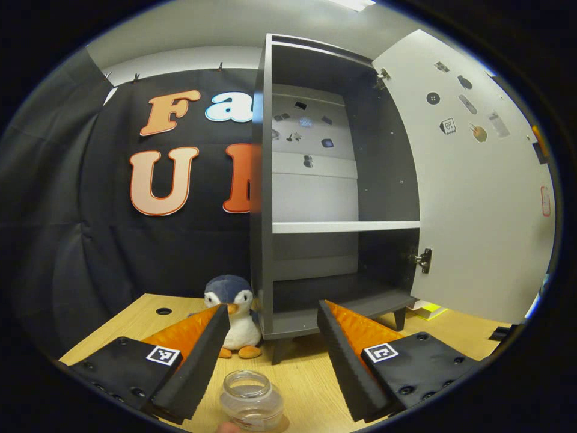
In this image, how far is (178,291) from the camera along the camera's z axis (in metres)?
0.601

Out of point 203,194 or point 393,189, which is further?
point 203,194

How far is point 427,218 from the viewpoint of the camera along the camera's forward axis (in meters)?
0.336

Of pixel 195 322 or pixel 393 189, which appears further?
pixel 393 189

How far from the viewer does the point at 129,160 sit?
56.0cm

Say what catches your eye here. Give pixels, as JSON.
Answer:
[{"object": "tabletop", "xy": [307, 379]}]

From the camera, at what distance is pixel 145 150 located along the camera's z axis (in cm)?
57.7

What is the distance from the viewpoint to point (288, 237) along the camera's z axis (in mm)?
534

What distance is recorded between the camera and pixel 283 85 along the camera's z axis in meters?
0.575

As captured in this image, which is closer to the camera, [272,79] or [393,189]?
[393,189]

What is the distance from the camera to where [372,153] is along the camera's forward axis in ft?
1.726

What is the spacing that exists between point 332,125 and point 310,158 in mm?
195

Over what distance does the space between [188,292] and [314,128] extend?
0.821 metres

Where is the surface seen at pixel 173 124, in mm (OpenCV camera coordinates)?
(-472, -445, 615)

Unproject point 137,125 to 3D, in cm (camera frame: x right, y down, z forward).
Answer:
(-66.3, -47.6, 56.7)

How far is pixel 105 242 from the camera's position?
1.664ft

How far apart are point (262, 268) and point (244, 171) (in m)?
0.494

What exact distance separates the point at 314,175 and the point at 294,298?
0.396 metres
